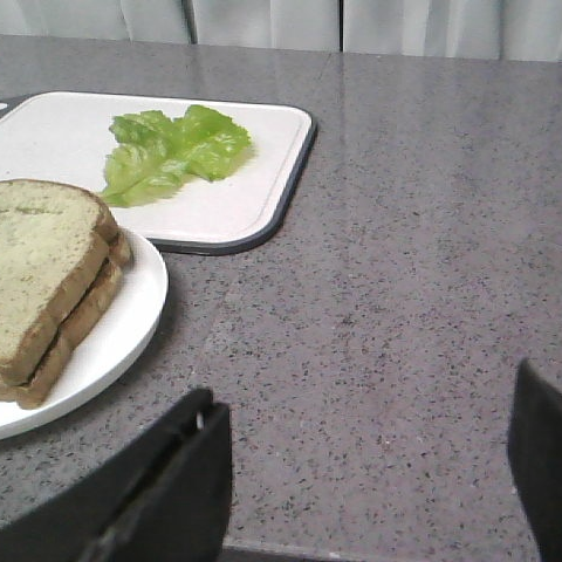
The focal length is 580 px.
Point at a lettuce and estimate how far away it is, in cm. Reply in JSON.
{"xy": [172, 152], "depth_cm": 50.2}
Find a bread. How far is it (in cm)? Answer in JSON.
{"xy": [36, 271], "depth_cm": 31.8}
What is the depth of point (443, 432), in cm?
30.6
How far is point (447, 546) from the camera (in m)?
0.26
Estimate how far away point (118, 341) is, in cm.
34.3
